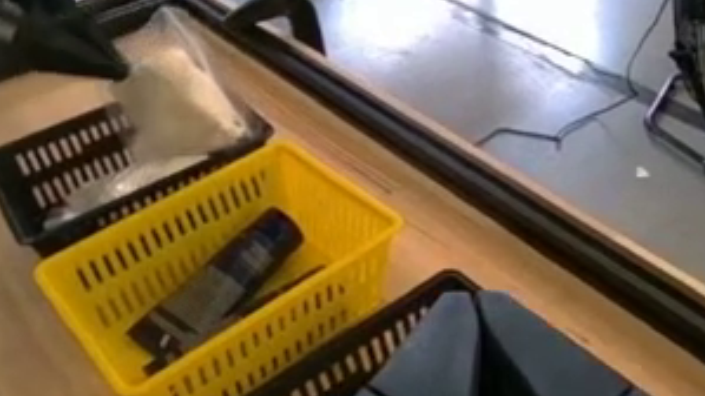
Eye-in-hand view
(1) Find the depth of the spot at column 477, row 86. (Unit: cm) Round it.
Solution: 222 centimeters
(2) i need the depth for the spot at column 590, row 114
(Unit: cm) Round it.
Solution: 201 centimeters
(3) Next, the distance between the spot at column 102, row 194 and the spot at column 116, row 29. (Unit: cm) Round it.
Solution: 33 centimeters
